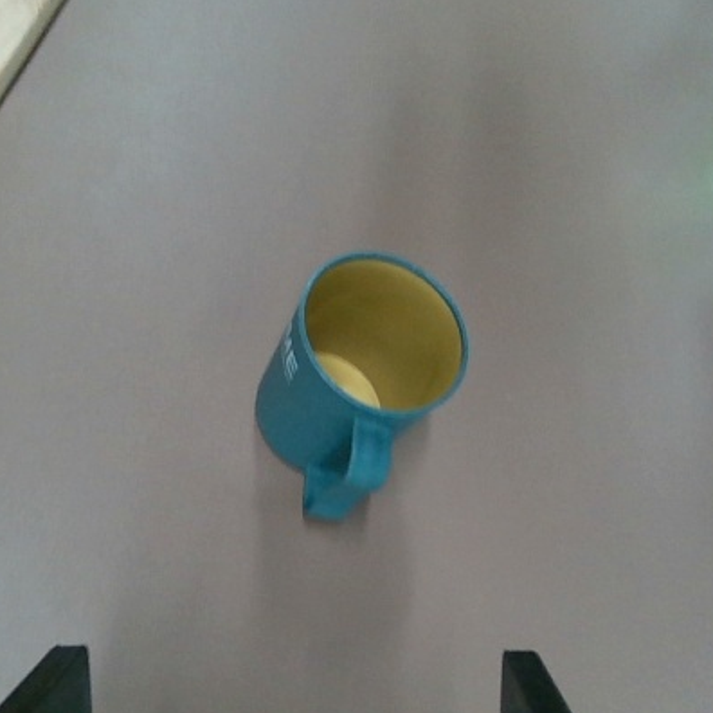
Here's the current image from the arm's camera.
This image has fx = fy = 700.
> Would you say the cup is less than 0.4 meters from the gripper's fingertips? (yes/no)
Yes
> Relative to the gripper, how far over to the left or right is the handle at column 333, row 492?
0.006 meters right
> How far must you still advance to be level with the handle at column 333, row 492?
About 0.165 meters
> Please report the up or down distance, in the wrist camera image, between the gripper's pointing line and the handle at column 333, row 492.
0.004 meters up
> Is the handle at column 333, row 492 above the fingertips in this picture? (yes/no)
Yes
